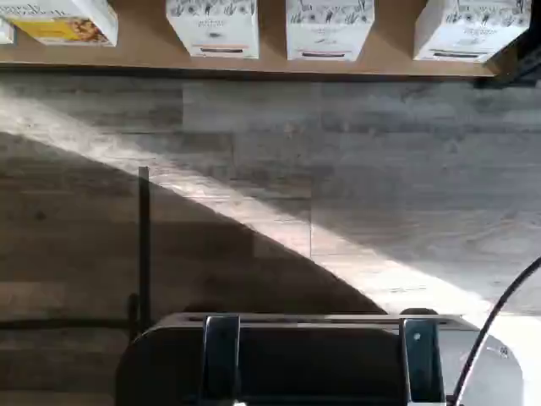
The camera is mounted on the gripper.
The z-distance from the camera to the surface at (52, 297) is 970 mm.
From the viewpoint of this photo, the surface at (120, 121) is 971 mm away.
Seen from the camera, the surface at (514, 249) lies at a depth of 951 mm.
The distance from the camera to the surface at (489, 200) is 952 mm.
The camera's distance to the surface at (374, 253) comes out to 955 mm.
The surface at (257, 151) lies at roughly 963 mm from the camera.
